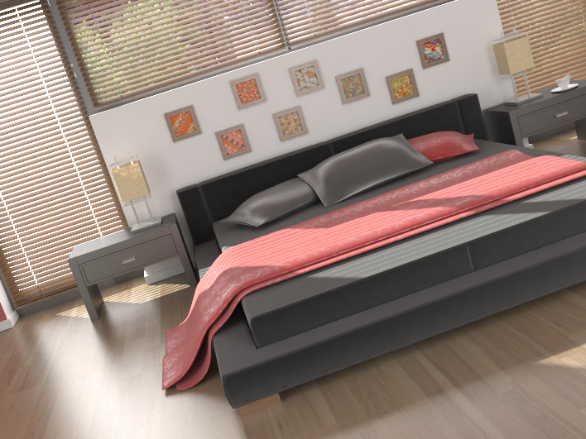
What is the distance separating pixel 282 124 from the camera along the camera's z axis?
5.02 metres

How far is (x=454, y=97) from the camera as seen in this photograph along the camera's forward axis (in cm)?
521

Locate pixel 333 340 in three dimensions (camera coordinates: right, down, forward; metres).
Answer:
(0.15, 0.45, 2.74)

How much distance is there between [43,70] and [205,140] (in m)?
1.19

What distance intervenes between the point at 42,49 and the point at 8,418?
2586 mm

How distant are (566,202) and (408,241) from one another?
2.19ft

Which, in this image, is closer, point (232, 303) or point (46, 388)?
point (232, 303)

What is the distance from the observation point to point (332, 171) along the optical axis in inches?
172

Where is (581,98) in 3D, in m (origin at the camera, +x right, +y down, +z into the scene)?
(1.92, -0.80, 4.91)

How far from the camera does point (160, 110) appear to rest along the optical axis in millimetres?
4864

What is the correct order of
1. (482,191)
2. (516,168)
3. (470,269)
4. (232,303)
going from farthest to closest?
(516,168), (482,191), (232,303), (470,269)

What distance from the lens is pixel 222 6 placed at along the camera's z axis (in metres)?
5.08

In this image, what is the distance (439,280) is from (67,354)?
2.25 meters

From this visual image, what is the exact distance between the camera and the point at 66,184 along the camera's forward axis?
16.8ft

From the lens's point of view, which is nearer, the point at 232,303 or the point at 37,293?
the point at 232,303

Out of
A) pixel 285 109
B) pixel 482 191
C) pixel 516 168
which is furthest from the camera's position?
pixel 285 109

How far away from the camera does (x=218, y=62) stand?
16.8 ft

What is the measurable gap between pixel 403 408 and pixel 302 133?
2.89 m

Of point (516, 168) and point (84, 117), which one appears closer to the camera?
point (516, 168)

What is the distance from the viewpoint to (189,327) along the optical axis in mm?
3723

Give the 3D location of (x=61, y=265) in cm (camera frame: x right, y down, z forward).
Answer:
(-166, 33, 526)

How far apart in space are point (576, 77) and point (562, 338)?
3599 millimetres

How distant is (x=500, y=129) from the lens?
5038 millimetres
